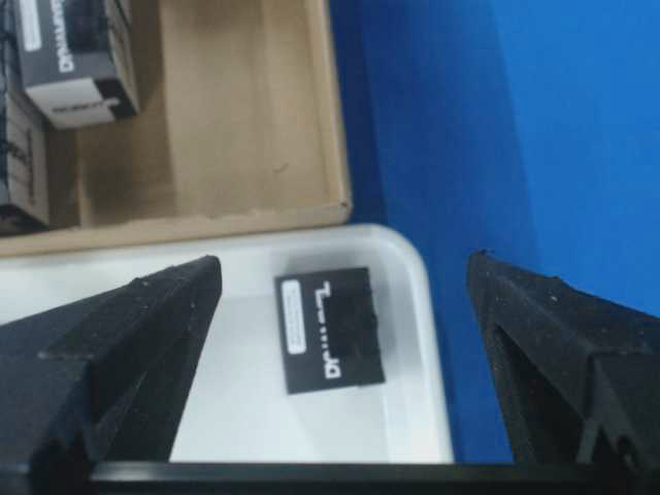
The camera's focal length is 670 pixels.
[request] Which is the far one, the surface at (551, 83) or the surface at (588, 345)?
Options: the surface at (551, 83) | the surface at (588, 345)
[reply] the surface at (551, 83)
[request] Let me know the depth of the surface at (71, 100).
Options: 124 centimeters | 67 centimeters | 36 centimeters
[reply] 36 centimeters
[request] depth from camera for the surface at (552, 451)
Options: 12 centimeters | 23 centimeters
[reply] 12 centimeters
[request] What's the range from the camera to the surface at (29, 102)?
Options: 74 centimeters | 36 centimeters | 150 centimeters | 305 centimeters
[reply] 36 centimeters
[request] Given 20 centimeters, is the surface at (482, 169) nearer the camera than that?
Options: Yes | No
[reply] No
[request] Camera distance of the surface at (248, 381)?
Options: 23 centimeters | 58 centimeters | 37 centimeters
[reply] 37 centimeters
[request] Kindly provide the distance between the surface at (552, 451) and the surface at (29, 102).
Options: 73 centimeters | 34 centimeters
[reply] 34 centimeters
